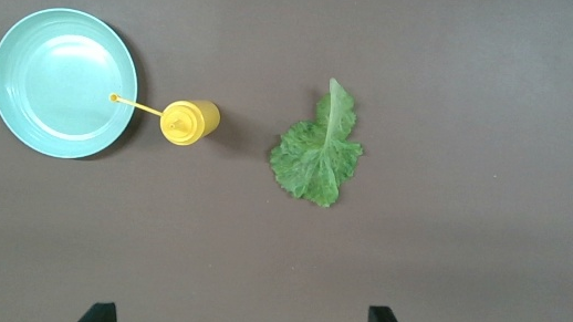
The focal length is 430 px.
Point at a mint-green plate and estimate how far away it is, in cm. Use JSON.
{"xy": [59, 64], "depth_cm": 58.6}
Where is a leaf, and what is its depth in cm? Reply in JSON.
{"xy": [312, 158], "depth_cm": 59.2}
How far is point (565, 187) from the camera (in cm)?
60.0
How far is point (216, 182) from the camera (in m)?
0.611
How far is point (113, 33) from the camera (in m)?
0.560
